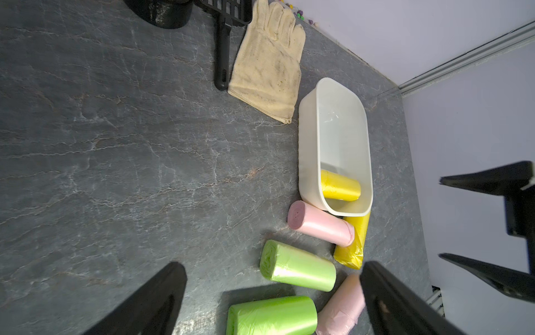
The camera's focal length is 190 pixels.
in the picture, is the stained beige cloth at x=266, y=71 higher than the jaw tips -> Yes.
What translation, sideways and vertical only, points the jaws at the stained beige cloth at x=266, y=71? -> It needs 0.005 m to the left and 0.076 m up.
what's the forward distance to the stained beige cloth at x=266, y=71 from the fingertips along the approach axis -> Approximately 0.331 m.
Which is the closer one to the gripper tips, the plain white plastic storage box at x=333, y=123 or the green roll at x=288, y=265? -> Closest is the green roll.
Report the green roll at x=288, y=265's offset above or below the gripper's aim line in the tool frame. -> In the gripper frame, the vertical correction needed to align with the green roll at x=288, y=265 is 0.157 m down.
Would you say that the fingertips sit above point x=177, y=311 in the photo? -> Yes.
